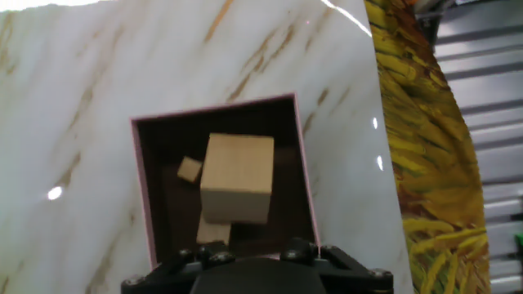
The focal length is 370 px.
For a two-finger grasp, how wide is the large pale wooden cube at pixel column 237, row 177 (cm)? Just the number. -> 5.9
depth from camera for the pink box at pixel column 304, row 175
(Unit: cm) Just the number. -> 33.5
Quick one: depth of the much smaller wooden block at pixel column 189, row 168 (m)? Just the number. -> 0.363
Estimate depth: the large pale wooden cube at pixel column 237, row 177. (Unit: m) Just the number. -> 0.310
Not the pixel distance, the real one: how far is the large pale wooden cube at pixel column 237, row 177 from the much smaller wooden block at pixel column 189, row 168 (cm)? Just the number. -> 7.4
